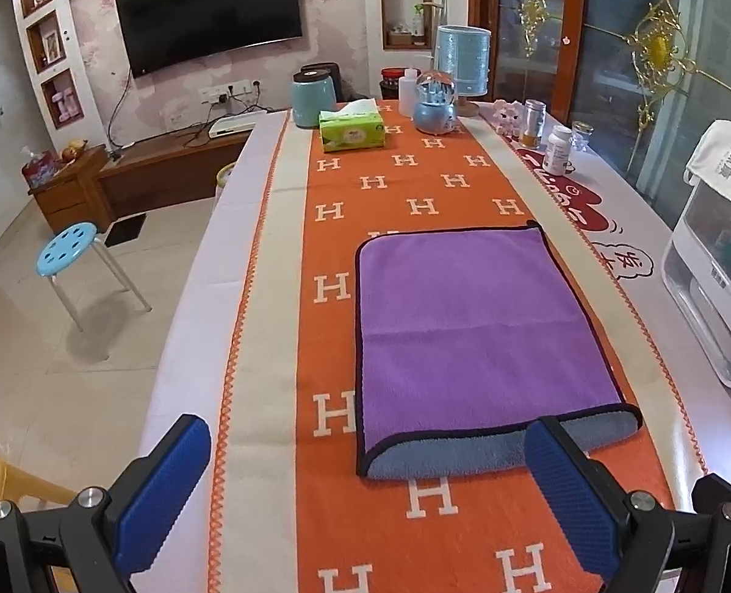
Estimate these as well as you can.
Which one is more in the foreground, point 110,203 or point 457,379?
point 457,379

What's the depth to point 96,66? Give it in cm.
162.6

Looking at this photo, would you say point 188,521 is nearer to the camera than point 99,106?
yep

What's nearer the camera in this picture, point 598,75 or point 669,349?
point 669,349

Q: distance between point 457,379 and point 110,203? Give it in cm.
252.2

